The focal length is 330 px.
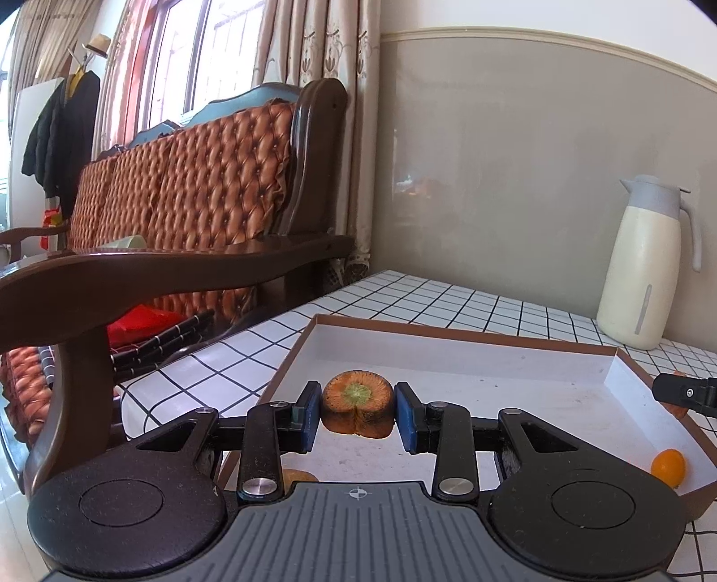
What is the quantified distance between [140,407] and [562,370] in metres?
0.40

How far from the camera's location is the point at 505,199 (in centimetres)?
57.6

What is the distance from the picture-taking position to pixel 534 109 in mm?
493

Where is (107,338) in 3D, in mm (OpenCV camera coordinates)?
(-275, 33, 292)

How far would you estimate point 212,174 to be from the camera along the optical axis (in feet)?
2.14

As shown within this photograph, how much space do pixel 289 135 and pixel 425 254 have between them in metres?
0.37

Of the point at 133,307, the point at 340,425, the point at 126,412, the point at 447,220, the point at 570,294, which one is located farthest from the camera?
the point at 447,220

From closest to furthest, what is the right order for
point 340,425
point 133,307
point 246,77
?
point 340,425, point 133,307, point 246,77

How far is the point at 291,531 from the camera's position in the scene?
0.157ft

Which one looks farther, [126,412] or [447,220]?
[447,220]

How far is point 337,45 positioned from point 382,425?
2.540ft

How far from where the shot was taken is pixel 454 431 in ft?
0.28

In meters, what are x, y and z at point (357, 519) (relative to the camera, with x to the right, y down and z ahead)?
(0.000, 0.038, 0.052)

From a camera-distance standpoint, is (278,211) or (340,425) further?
(278,211)

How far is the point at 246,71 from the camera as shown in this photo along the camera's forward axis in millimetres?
960

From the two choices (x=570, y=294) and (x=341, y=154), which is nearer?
(x=570, y=294)

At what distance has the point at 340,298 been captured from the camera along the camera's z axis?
19.89 inches

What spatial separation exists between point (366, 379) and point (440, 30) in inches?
29.77

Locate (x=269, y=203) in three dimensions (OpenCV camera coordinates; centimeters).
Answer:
(-16.2, -19.5, 58.0)

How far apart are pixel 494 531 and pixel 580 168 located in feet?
2.16

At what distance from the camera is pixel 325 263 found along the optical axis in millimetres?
683

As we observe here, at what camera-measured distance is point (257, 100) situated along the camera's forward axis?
0.64 m

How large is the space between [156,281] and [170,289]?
0.076 feet
